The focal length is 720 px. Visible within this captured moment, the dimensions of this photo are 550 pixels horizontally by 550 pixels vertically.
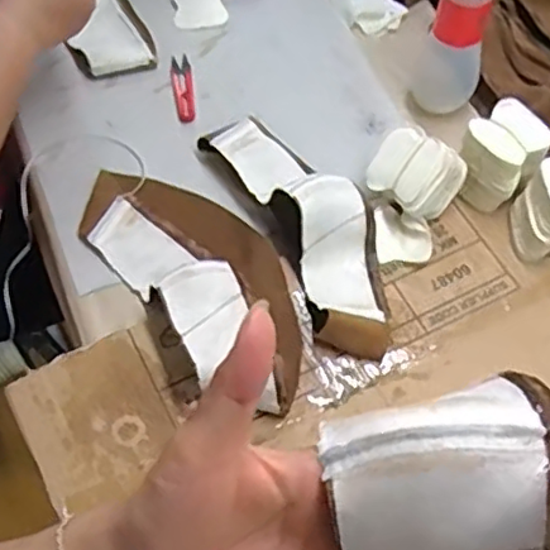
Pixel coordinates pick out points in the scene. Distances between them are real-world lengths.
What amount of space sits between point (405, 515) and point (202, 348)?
41.2 cm

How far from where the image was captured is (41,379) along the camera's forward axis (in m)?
0.657

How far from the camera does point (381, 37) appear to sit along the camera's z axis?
2.897 ft

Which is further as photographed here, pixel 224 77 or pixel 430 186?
pixel 224 77

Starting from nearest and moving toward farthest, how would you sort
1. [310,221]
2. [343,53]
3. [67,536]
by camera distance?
[67,536] → [310,221] → [343,53]

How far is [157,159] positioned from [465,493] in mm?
626

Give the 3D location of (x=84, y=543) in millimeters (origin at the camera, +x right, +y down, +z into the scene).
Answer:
(-76, 106, 279)

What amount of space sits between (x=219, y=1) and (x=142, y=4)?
0.318ft

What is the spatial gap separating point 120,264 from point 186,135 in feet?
0.573

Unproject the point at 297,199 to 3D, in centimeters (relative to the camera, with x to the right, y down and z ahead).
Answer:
(2.1, -7.1, 69.1)

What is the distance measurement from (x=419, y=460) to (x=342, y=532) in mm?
41

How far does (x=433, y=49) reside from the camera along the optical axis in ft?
2.670

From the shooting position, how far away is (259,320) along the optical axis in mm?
236

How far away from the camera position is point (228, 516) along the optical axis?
0.258 meters

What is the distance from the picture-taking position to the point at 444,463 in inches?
9.60

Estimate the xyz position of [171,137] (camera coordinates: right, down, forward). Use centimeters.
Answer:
(-11.5, -15.2, 81.3)

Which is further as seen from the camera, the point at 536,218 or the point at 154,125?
the point at 154,125

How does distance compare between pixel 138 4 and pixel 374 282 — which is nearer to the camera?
pixel 374 282

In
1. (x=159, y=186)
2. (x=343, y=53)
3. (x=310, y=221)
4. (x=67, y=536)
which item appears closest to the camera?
(x=67, y=536)

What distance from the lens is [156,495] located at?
252mm

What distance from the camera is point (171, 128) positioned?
81.7cm

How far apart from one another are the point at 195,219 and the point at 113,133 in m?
0.154

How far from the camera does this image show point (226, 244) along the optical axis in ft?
2.425
